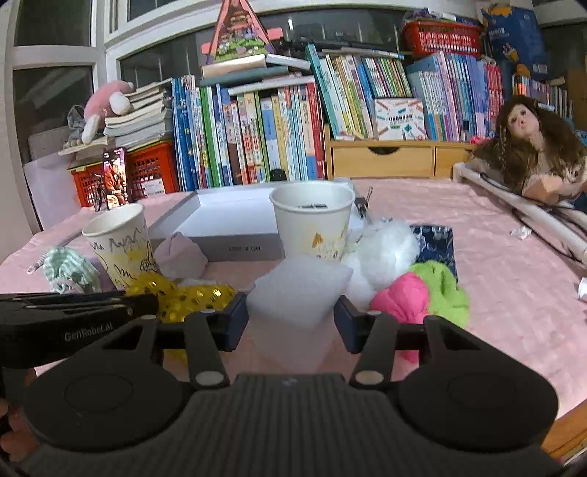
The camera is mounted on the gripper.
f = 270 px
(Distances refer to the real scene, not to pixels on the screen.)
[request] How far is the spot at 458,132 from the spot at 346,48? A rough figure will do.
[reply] 330 mm
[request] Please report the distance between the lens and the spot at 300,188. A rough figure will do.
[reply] 264 mm
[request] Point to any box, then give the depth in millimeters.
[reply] 223,223, 421 mm
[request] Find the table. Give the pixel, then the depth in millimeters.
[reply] 496,279, 222 mm
